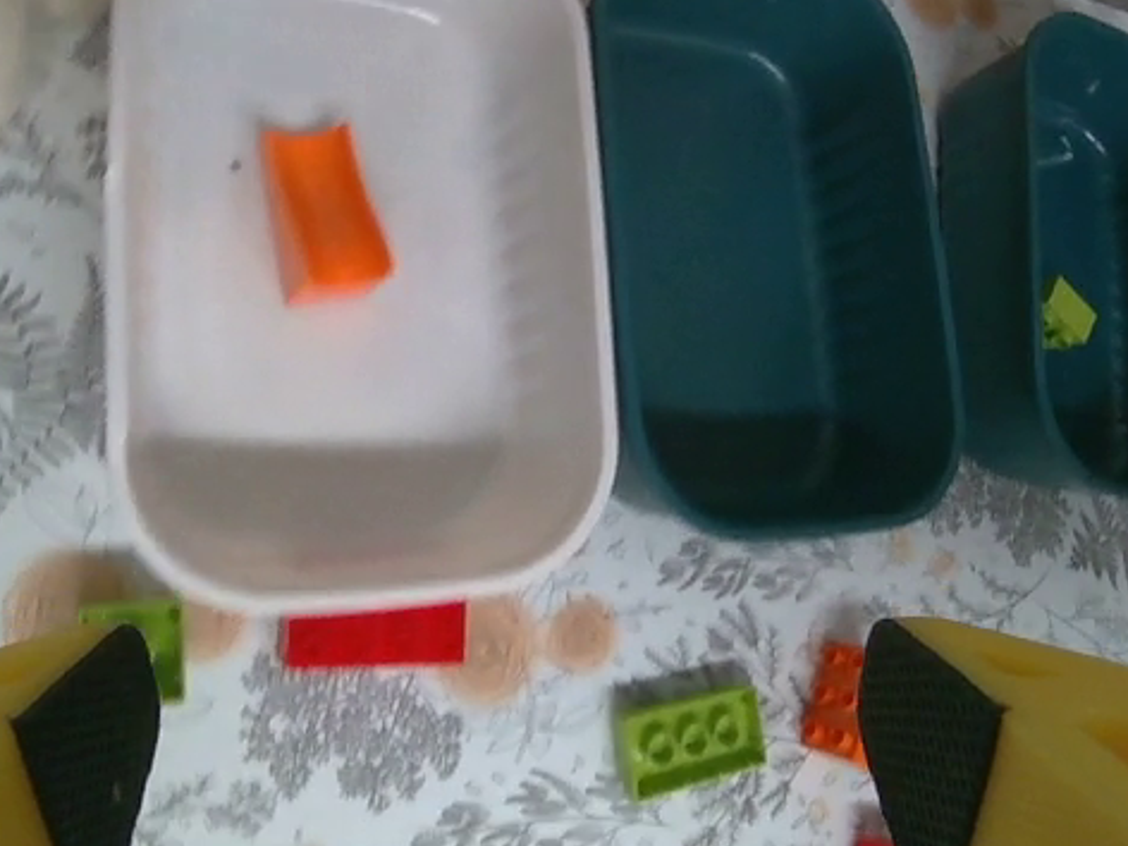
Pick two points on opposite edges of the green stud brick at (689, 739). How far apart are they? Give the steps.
Actual size ≈ 3.1 cm
Edges: (681, 700), (699, 782)
Size in pixels = √((699 - 681)² + (782 - 700)²) = 84 px
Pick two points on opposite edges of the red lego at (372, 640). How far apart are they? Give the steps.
Actual size ≈ 6.4 cm
Edges: (282, 649), (465, 632)
Size in pixels = √((465 - 282)² + (649 - 632)²) = 184 px
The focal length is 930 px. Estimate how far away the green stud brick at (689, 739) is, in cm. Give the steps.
Distance from the camera = focal length × actual size / size in pixels = 930 × 3.1 / 84 = 34.3 cm
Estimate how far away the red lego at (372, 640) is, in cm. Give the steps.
Distance from the camera = focal length × actual size / size in pixels = 930 × 6.4 / 184 = 32.3 cm
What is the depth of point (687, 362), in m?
0.411
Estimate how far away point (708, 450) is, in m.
0.406
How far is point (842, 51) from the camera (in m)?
0.428
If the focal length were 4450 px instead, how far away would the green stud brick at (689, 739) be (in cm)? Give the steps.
Distance from the camera = focal length × actual size / size in pixels = 4450 × 3.1 / 84 = 164.2 cm
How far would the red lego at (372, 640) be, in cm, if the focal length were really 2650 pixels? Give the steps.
Distance from the camera = focal length × actual size / size in pixels = 2650 × 6.4 / 184 = 92.2 cm
